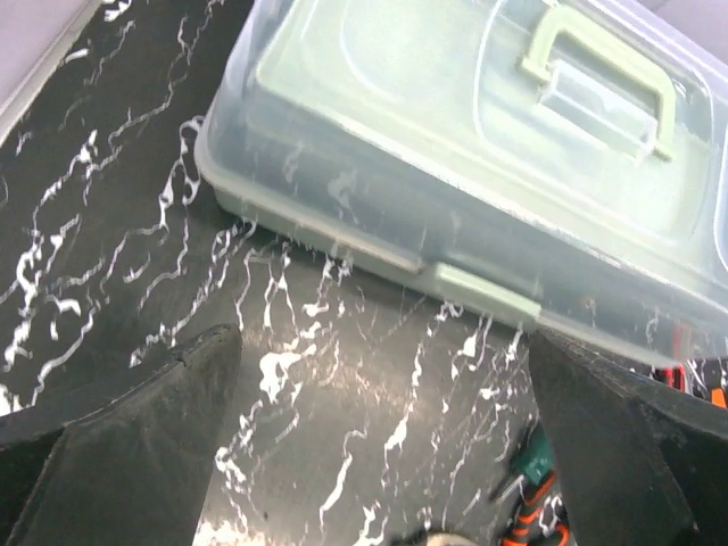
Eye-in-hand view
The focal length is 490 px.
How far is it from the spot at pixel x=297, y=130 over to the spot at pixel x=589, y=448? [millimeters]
My estimate is 204 mm.
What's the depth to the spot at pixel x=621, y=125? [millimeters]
The camera is 294 mm from the spot at pixel x=621, y=125.
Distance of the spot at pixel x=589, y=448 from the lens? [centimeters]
Around 10.2 cm.
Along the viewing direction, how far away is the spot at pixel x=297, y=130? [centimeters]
I'd estimate 25.2 cm.
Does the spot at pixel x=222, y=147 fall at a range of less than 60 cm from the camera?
yes
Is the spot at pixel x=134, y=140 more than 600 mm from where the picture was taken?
no
